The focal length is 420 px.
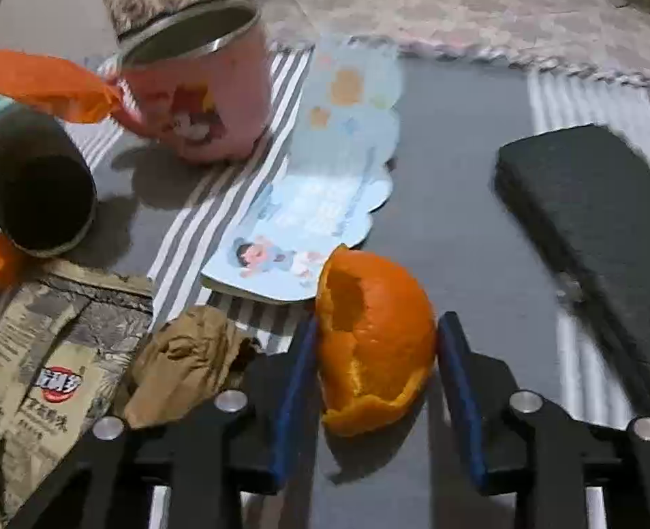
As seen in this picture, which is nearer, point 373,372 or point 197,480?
point 197,480

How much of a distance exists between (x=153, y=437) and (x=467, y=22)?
1699mm

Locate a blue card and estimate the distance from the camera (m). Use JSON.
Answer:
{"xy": [321, 182], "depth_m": 0.195}

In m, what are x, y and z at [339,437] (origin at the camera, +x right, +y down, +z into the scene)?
(0.003, 0.056, 0.129)

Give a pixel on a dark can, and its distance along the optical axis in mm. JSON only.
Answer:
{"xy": [35, 195], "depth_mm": 162}

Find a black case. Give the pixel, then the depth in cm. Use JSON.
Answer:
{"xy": [634, 270], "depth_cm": 12.7}

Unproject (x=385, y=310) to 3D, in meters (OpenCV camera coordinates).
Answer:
(0.016, 0.012, 0.111)

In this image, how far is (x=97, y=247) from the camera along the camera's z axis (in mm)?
194

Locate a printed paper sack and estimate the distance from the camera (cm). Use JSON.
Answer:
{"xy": [55, 380], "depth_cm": 12.2}

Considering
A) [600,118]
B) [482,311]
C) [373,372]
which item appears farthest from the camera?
[600,118]

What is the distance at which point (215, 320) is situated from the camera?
118 millimetres

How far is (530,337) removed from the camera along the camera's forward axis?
137 millimetres

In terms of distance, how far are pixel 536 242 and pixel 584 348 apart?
0.051 meters

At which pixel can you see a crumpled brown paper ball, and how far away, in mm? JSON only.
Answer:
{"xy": [191, 359], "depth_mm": 109}

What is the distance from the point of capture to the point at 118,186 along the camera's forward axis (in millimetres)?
219

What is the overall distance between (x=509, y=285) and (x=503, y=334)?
0.071ft

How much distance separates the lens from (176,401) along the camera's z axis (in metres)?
0.104

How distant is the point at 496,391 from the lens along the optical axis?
0.266 feet

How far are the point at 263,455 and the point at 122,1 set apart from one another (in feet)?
7.465

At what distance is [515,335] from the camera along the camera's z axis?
0.139 m

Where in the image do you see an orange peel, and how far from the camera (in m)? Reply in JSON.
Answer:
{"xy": [375, 345], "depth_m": 0.108}

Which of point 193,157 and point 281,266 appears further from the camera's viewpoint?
point 193,157

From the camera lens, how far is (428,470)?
11.7 cm
